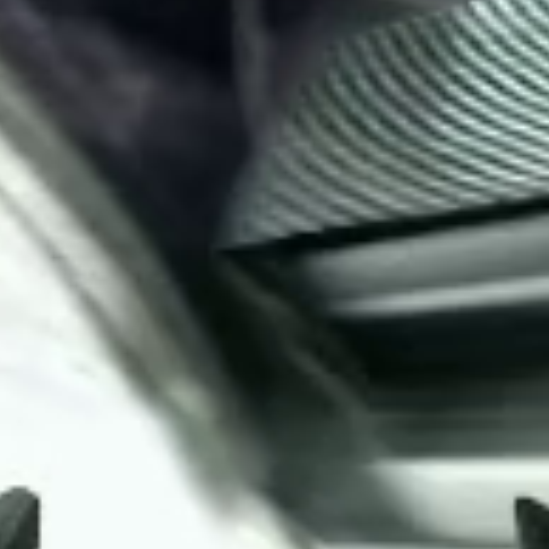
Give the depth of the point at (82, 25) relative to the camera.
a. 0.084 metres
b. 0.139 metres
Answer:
b.
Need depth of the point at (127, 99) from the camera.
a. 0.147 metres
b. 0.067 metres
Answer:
a.
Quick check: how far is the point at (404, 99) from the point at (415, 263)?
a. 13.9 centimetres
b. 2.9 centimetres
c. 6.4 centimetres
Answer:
b.
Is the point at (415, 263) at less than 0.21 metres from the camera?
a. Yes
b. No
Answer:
a.
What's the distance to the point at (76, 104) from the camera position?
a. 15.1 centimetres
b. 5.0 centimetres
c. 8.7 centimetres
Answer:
a.
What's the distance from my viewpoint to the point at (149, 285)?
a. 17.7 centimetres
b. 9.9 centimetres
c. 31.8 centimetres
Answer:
a.
